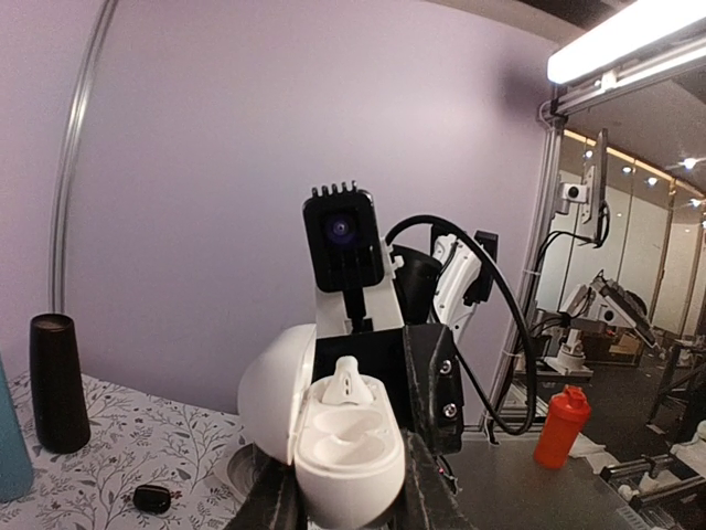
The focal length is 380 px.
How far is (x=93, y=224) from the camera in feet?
2.245

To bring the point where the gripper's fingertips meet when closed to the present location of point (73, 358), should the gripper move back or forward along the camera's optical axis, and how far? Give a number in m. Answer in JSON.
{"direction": "forward", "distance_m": 0.347}

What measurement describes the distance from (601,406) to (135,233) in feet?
11.867

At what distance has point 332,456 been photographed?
68 millimetres

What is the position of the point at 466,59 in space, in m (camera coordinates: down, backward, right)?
(-0.418, -0.685, 0.243)

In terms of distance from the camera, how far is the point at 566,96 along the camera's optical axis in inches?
23.80

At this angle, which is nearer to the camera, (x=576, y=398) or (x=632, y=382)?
(x=576, y=398)

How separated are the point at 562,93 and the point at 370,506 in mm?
800

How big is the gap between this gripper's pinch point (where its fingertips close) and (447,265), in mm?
369

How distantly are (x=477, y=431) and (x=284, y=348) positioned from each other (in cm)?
82.8

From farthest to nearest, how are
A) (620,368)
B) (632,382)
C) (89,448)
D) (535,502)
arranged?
(620,368), (632,382), (535,502), (89,448)

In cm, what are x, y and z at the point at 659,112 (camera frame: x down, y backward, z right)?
(-24.8, -45.1, 52.1)

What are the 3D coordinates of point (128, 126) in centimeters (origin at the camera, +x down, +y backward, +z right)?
(-28.0, -66.5, -46.4)

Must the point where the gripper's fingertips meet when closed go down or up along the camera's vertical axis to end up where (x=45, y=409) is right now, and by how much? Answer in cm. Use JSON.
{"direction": "down", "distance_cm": 17.0}

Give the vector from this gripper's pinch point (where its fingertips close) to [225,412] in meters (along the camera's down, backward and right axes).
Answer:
(0.280, -0.650, -0.270)

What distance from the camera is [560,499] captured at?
1.703ft

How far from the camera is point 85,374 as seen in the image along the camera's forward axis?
720 mm

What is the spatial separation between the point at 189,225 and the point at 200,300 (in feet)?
0.498

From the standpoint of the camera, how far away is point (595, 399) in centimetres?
283.5

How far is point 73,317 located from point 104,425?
314 mm

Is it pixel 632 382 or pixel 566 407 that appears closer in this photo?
pixel 566 407

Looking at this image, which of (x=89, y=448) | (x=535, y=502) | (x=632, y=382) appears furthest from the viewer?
(x=632, y=382)

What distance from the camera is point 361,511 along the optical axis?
63 millimetres

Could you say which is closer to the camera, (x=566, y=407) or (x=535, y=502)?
(x=535, y=502)

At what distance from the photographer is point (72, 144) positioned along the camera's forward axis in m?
0.646

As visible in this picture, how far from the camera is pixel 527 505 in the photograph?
512mm

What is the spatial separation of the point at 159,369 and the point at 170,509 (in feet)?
1.252
